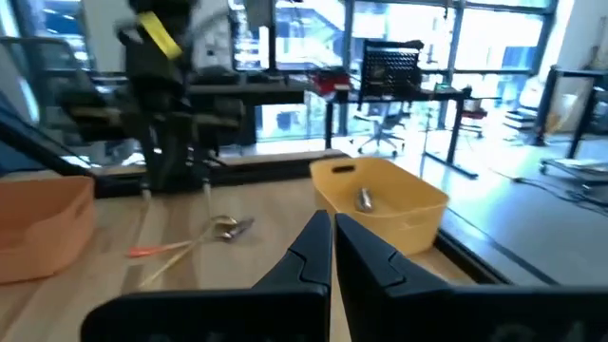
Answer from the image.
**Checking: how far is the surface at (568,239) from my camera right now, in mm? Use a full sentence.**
The z-distance from the camera to the surface at (568,239) is 1925 mm.

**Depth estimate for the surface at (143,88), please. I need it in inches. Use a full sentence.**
Looking through the camera, the surface at (143,88) is about 12.7 in away.

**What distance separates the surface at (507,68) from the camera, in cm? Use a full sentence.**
In camera coordinates, the surface at (507,68) has a depth of 404.8 cm.

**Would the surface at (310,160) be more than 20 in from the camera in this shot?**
Yes.

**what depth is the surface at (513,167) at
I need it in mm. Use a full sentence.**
From the viewpoint of this photo, the surface at (513,167) is 3097 mm away.

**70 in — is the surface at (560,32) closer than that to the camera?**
No.

